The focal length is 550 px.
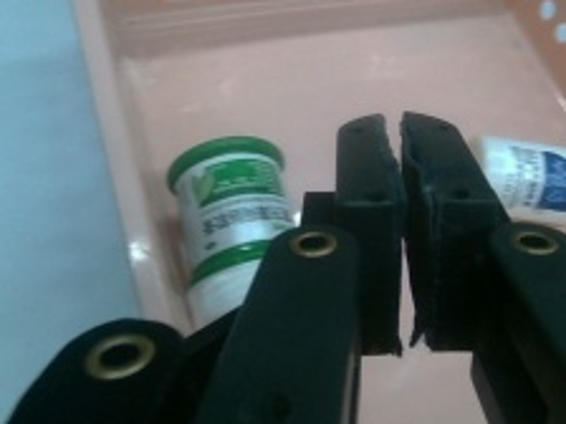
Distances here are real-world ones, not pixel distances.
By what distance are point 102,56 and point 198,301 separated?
2.70 inches

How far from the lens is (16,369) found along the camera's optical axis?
0.179m

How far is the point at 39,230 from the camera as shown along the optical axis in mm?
198

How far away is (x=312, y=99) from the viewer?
232mm

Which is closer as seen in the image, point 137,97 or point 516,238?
point 516,238

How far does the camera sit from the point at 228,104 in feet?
0.745

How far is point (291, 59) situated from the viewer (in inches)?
9.47

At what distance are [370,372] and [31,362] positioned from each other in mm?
106

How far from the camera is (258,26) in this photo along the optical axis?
24.5cm

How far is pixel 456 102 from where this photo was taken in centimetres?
24.0

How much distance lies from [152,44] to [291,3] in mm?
65

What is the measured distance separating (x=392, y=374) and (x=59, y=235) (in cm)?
12.3

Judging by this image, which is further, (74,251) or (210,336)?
(74,251)

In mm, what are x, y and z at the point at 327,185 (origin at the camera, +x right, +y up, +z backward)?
(18, 11, -215)

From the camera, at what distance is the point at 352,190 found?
8.7 centimetres

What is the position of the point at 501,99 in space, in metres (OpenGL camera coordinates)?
(0.102, 0.053, -0.244)

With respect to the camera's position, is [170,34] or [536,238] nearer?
[536,238]

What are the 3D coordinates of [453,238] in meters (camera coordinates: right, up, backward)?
(0.026, -0.004, -0.081)

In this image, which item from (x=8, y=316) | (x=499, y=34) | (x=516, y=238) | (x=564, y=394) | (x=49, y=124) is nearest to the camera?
(x=564, y=394)

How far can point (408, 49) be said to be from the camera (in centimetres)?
25.0

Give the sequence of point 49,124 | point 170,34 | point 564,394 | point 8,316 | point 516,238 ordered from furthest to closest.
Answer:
1. point 170,34
2. point 49,124
3. point 8,316
4. point 516,238
5. point 564,394
